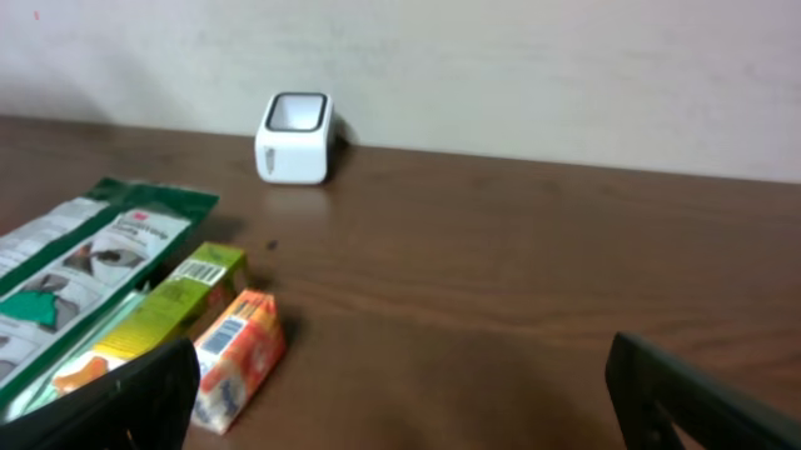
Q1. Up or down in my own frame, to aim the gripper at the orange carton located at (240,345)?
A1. Down

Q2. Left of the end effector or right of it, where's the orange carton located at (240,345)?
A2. Left

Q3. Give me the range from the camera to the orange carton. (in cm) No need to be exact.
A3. Approximately 24 cm

